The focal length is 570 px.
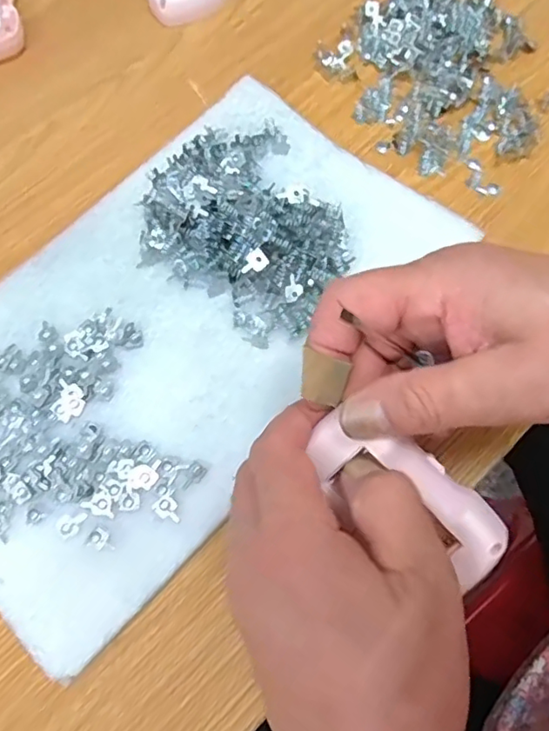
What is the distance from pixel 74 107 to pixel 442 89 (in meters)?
0.24

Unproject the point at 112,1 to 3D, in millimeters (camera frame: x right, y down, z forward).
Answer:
(-119, -269, 435)

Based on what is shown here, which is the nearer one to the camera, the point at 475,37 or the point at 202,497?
the point at 202,497

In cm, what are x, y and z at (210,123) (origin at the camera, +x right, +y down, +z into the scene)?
(-4.0, -15.1, 36.5)

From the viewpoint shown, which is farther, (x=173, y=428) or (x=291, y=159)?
(x=291, y=159)

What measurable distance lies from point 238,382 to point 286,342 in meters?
0.03

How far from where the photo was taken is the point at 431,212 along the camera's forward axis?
0.33 metres

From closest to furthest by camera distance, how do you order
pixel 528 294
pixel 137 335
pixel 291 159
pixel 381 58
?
pixel 528 294 → pixel 137 335 → pixel 291 159 → pixel 381 58

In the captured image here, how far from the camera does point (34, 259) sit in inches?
13.64

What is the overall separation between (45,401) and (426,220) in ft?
0.76

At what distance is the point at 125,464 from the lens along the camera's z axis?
288 mm

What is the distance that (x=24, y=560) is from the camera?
27.6 centimetres

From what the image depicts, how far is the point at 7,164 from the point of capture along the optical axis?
38.2cm

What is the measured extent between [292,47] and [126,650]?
1.280 feet

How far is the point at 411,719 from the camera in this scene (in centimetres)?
16.6

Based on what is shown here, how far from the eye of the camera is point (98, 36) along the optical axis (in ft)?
1.38

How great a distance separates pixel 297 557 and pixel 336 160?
0.816ft

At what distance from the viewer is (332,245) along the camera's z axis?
314mm

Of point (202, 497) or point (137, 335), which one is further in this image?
point (137, 335)

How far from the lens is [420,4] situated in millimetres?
395

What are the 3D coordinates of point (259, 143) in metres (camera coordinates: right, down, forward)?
(-0.009, -0.134, 0.352)

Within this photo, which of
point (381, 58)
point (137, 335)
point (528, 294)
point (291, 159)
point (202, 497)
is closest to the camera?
point (528, 294)

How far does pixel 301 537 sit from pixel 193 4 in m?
0.39
